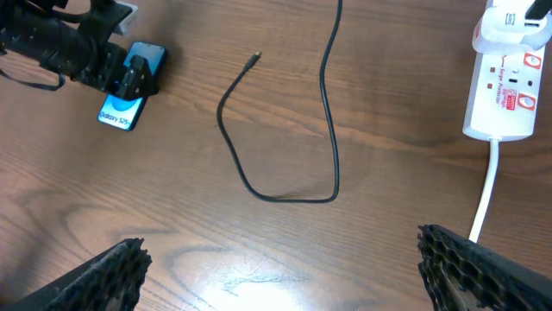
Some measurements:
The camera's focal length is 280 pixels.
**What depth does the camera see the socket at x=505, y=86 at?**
about 32.7 cm

